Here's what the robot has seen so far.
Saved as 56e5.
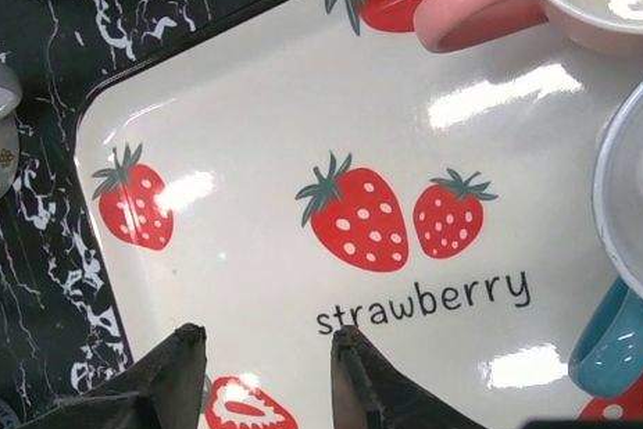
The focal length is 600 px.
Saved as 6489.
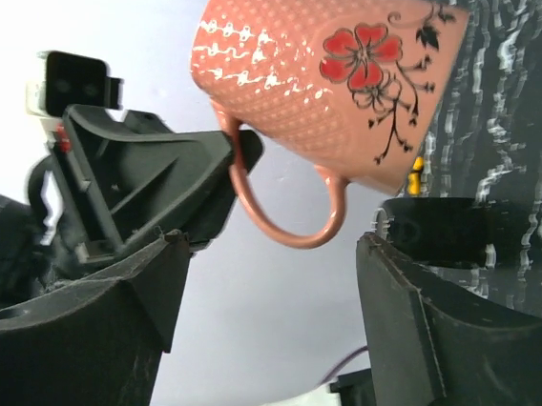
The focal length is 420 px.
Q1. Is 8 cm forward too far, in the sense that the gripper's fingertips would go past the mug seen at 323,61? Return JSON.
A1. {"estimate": true}

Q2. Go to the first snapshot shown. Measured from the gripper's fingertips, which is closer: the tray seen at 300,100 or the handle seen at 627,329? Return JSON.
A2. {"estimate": "handle"}

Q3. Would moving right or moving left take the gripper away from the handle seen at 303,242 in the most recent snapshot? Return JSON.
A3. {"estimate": "left"}

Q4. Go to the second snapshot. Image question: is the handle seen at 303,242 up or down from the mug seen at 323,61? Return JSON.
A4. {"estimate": "down"}

